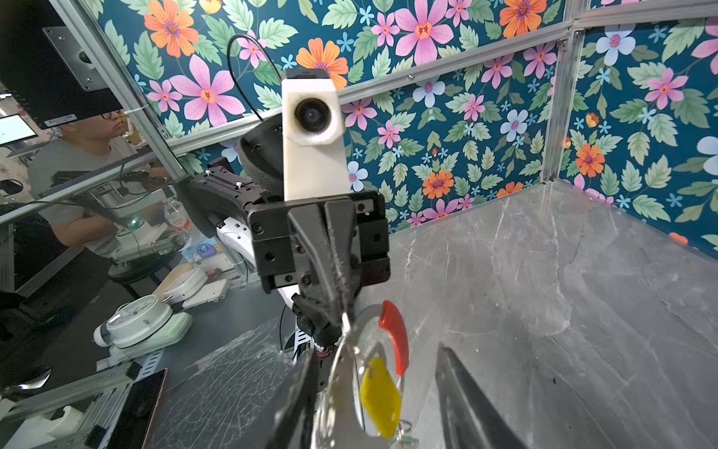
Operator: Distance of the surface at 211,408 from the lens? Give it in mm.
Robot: 476
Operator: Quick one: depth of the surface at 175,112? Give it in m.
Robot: 0.557
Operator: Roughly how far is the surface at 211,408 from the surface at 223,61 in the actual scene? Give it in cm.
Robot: 65.0
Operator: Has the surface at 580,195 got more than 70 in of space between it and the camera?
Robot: no
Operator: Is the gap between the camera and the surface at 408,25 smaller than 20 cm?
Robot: no
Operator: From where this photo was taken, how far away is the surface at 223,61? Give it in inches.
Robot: 21.0
